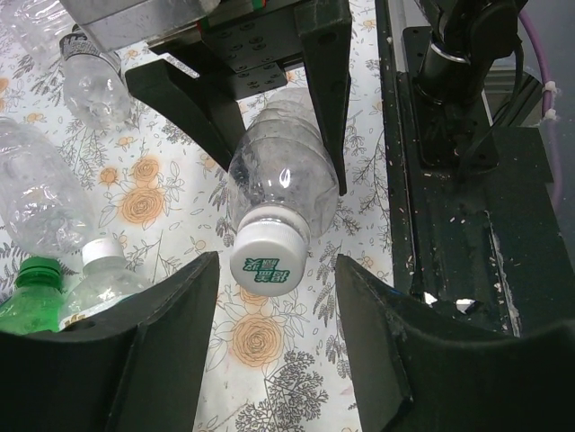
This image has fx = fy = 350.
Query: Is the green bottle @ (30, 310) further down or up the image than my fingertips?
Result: In the image, the green bottle @ (30, 310) appears further down.
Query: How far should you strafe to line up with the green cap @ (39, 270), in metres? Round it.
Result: 0.20 metres to the left, roughly.
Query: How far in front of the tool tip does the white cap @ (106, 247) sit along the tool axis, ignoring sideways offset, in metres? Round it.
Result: Roughly 0.08 metres ahead of the tips.
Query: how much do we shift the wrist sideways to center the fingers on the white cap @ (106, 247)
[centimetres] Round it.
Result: My estimate is 13 centimetres to the left.
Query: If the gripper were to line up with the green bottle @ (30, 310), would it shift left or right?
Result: Left for the green bottle @ (30, 310).
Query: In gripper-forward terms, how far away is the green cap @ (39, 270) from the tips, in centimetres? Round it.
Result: Around 7 centimetres to go.
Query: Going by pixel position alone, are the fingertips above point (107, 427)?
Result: Yes.
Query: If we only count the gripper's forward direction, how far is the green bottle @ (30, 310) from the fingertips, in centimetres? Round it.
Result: Estimated 3 centimetres.
